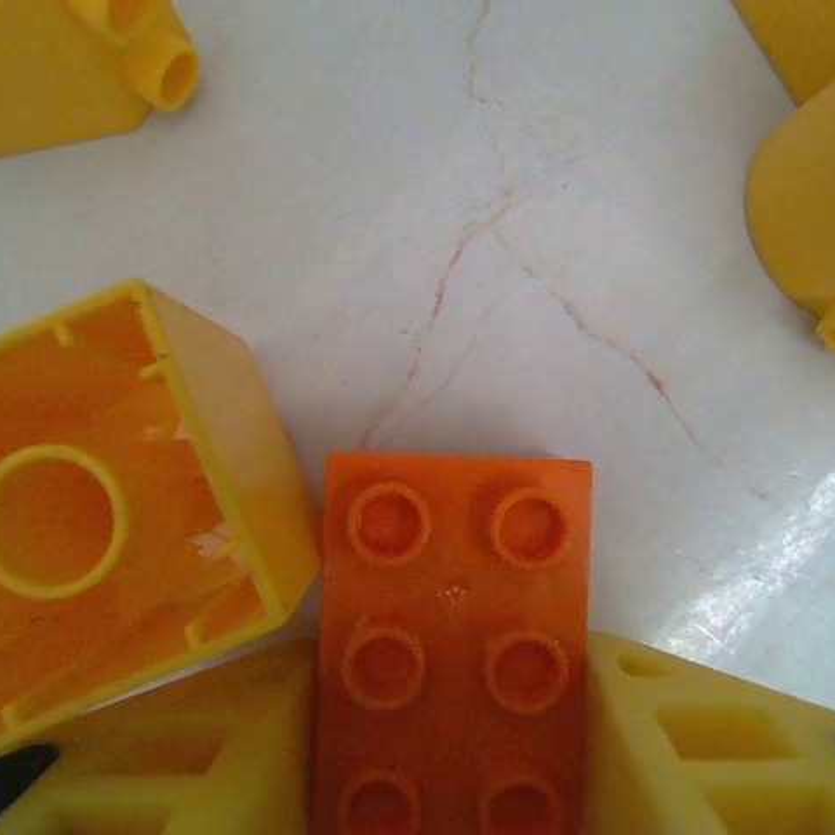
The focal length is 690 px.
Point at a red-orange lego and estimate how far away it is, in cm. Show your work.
Pixel: (456, 557)
Edge pixels: (320, 643), (585, 649)
Apparent size = √((585 - 320)² + (649 - 643)²) = 265 px
True size ≈ 3.1 cm
Distance = focal length × true size / apparent size = 690 × 3.1 / 265 = 8.1 cm
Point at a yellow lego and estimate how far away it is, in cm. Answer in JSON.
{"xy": [80, 529], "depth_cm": 6.1}
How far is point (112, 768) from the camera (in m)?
0.061
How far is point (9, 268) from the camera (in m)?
0.097
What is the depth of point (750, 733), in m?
0.070
